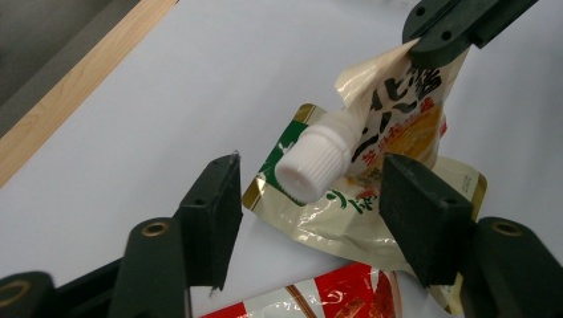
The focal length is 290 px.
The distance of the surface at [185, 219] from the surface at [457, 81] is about 0.316 m.
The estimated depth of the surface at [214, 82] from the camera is 0.332 m.
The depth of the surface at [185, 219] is 0.074 m.
